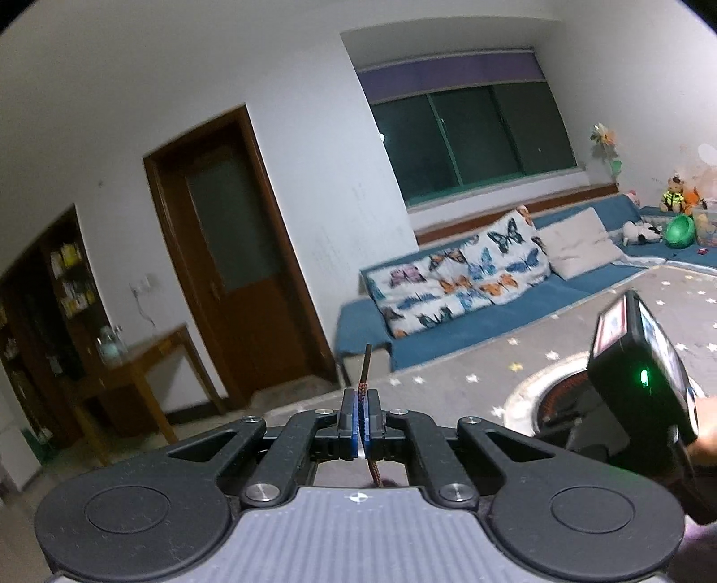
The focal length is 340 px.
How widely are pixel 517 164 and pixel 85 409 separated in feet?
17.00

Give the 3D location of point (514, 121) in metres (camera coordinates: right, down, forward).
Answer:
(1.458, -1.826, 2.484)

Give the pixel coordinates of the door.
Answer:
(223, 250)

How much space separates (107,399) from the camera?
7.518ft

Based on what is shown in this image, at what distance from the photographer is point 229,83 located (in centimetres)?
174.3

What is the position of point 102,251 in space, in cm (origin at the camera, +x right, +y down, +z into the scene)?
(-200.7, -50.4, 199.1)

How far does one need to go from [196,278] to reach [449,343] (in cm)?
177.4

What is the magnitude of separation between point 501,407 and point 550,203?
92.03 inches

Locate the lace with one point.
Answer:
(364, 365)

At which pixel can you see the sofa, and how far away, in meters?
(470, 286), 1.866 meters

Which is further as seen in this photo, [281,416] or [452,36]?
[452,36]

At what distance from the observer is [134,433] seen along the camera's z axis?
7.775 feet

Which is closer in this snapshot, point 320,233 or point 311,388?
point 320,233

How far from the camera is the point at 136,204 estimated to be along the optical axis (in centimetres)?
192.8

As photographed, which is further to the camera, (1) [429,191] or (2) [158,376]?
(1) [429,191]

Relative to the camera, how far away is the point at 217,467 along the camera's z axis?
0.210 feet

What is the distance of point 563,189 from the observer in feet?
8.12

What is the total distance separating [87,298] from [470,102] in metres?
3.85

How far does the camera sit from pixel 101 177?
1833 millimetres

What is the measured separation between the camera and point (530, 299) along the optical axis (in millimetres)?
1634
